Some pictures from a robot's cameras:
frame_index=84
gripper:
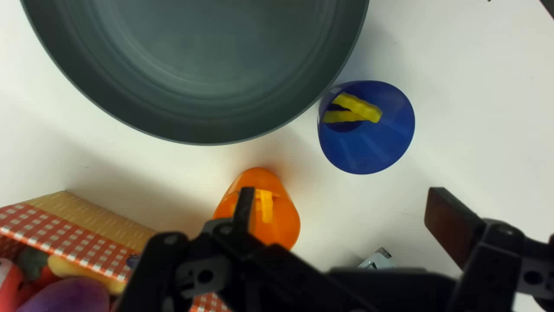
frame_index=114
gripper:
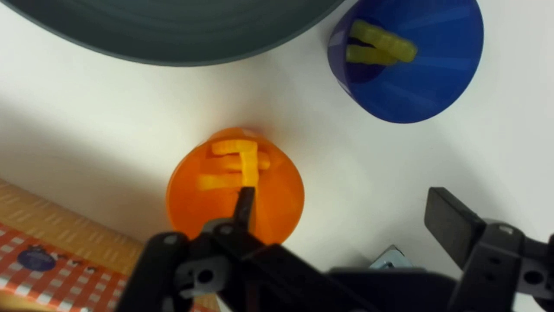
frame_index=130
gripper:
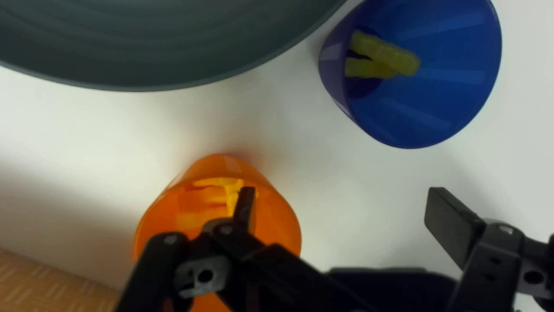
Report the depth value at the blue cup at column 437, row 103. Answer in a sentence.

Looking through the camera, the blue cup at column 437, row 103 is about 17.4cm away.

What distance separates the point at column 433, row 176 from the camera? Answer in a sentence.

The distance between the lens and the point at column 433, row 176 is 24.8cm.

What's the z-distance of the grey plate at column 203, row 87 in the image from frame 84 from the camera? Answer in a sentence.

The camera is separated from the grey plate at column 203, row 87 in the image from frame 84 by 28.6cm.

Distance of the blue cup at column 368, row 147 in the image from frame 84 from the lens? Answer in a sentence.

The blue cup at column 368, row 147 in the image from frame 84 lies at roughly 29.8cm from the camera.

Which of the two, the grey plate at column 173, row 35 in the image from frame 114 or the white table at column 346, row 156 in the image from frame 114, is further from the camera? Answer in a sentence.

From the camera's viewpoint, the farther of the grey plate at column 173, row 35 in the image from frame 114 and the white table at column 346, row 156 in the image from frame 114 is the white table.

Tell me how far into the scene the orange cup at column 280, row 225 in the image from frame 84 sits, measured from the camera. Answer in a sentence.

Relative to the camera, the orange cup at column 280, row 225 in the image from frame 84 sits at a depth of 30.6cm.

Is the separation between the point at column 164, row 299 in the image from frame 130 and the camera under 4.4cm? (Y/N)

N.

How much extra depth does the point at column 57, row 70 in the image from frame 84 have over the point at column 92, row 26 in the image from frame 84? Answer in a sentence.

The difference in camera distance, the point at column 57, row 70 in the image from frame 84 minus the point at column 92, row 26 in the image from frame 84, is 3.9cm.

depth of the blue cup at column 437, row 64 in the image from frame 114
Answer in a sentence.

In camera coordinates, the blue cup at column 437, row 64 in the image from frame 114 has a depth of 19.9cm.

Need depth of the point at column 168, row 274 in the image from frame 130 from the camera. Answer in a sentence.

The distance from the camera to the point at column 168, row 274 in the image from frame 130 is 9.3cm.

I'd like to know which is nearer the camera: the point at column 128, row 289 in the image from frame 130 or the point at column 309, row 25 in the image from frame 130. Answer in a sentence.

Of the point at column 128, row 289 in the image from frame 130 and the point at column 309, row 25 in the image from frame 130, nearest the camera position is the point at column 128, row 289 in the image from frame 130.

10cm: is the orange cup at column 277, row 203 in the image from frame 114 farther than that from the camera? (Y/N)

Y.

